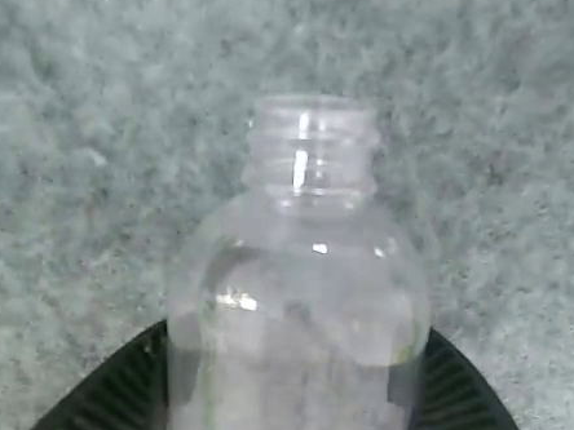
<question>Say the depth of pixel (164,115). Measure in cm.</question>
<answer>12.1 centimetres</answer>
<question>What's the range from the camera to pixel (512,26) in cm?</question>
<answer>12.4 centimetres</answer>
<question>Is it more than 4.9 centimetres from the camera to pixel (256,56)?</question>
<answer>yes</answer>
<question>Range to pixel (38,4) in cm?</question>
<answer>11.2 centimetres</answer>
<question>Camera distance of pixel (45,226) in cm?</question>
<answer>12.4 centimetres</answer>
